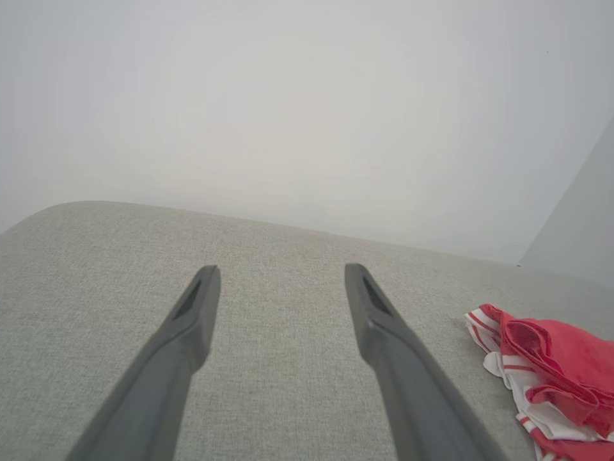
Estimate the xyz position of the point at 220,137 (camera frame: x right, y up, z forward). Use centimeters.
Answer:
(-15.9, 17.1, 56.5)

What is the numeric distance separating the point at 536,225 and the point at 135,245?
0.880 metres

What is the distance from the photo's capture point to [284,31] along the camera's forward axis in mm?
479

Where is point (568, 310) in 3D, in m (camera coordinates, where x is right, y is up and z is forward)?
(0.318, -0.098, 0.392)

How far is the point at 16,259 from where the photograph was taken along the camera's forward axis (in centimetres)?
29.9

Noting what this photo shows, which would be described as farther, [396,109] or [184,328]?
[396,109]

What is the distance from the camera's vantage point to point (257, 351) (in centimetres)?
25.5

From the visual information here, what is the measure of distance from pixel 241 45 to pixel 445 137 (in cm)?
42.2

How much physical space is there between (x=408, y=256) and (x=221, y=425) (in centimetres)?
31.7

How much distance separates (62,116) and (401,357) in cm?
65.7

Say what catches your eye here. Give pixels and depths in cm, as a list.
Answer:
- garment [576,378]: 26.2 cm

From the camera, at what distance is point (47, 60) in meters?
0.450

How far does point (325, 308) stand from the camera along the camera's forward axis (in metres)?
0.311

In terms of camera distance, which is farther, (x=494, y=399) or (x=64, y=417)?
(x=494, y=399)

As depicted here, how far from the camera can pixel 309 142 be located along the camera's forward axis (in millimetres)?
596

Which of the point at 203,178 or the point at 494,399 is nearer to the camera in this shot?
the point at 494,399

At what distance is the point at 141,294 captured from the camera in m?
0.287

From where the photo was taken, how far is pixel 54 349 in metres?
0.222
